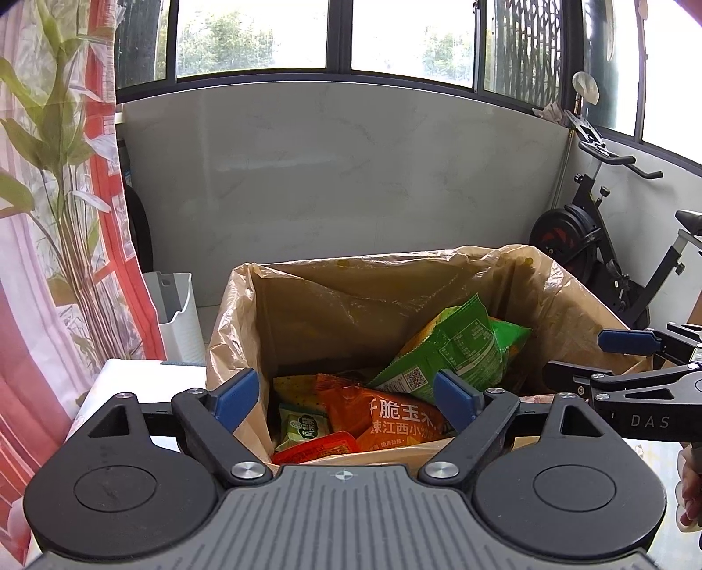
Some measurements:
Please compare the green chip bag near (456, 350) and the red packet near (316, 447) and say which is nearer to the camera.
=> The red packet is closer to the camera.
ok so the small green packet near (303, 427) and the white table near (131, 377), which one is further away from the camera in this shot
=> I think the white table.
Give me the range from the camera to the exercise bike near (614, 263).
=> About 1003 mm from the camera.
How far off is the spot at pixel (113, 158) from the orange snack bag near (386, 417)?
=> Approximately 676 mm.
